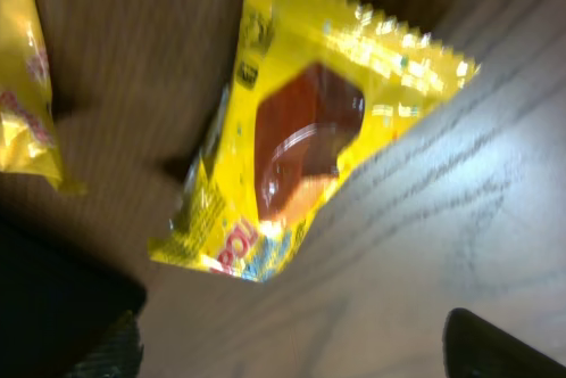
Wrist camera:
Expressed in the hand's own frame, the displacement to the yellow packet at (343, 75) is 1.3 centimetres to the right, 6.2 centimetres up and 1.9 centimetres forward.
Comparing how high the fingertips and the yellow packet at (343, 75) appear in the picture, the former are lower.
